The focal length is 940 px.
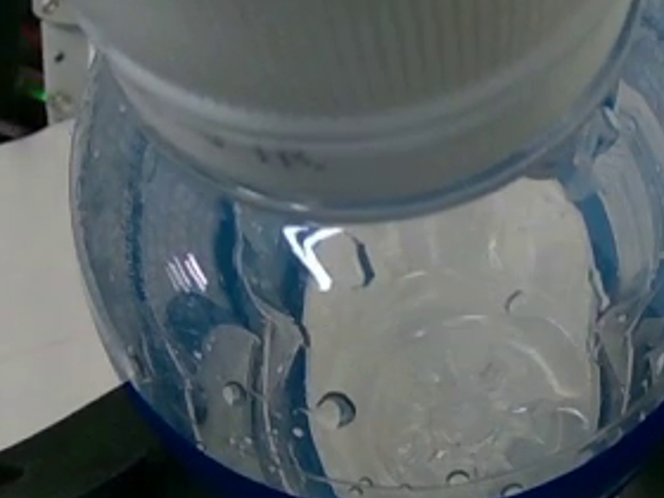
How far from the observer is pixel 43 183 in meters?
0.538

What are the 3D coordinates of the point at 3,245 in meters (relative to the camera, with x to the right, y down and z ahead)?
(-0.175, -0.003, 0.534)

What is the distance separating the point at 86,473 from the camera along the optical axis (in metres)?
0.081

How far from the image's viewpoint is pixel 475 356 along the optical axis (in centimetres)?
9.5

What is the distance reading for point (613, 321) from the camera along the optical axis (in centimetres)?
9.3

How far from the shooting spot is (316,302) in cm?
9.4

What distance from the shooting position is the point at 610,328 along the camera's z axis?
0.306 feet

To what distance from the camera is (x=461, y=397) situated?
0.316ft

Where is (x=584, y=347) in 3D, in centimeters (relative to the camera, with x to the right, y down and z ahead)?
(2.6, 1.0, 9.4)

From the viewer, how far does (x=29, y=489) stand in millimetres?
79

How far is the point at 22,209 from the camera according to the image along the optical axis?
0.537 metres
